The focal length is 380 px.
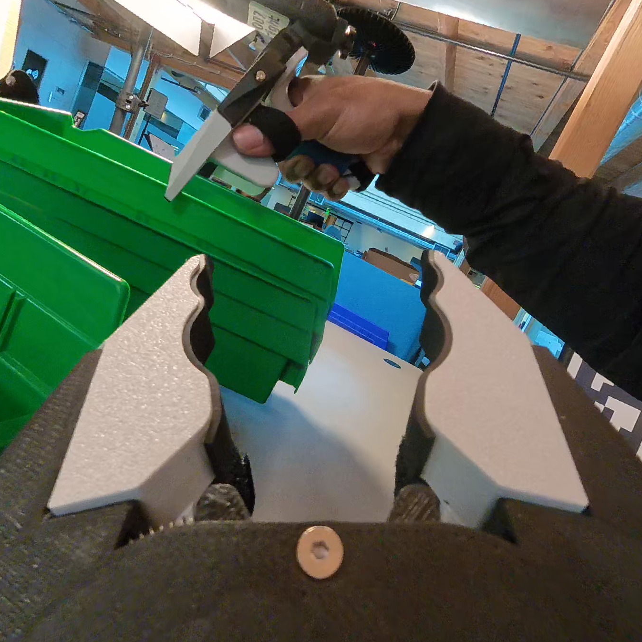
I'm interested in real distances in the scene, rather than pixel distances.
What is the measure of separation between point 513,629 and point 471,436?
0.095 ft

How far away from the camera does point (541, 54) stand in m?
3.41

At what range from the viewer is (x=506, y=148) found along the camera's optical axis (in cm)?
29.1

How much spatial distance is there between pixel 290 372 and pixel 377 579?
0.24m

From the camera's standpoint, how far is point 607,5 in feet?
5.79

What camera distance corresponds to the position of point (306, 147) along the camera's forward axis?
291 mm

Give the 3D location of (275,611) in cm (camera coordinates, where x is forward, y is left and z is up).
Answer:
(4.8, 0.6, -3.4)

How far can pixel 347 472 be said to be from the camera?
299 millimetres

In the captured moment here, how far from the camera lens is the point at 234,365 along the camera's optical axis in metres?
0.29

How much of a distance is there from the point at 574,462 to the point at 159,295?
0.10 meters

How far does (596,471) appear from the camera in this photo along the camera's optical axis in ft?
0.22

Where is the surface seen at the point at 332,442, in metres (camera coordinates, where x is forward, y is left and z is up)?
(0.331, -0.009, -0.099)

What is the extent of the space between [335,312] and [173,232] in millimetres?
774

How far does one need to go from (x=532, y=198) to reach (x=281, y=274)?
0.675 ft

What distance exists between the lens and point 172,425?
0.07 m

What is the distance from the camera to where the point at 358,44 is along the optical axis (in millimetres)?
1625

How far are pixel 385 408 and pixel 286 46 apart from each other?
1.236 feet

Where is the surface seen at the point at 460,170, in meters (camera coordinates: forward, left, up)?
(0.293, -0.108, 0.120)
